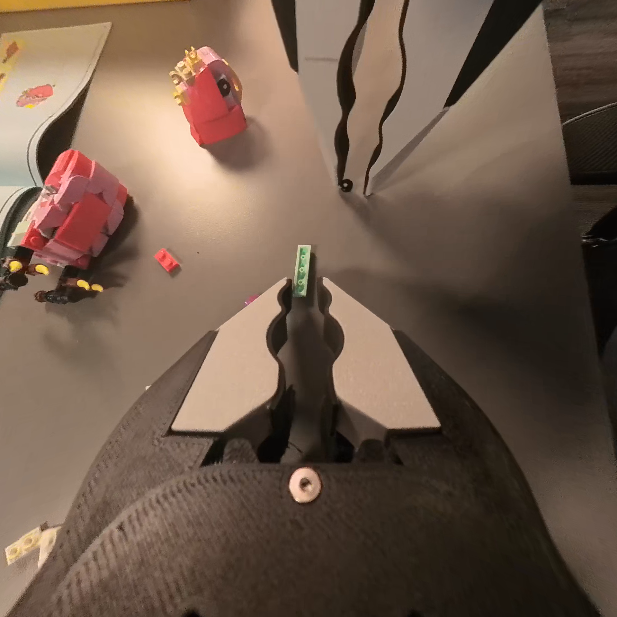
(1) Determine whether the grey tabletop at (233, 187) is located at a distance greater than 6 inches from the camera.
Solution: Yes
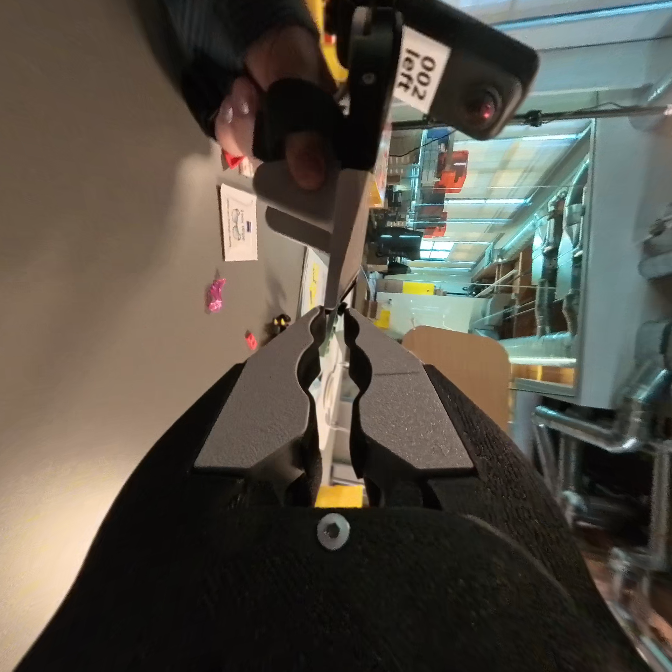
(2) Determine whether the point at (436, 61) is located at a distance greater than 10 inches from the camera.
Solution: No
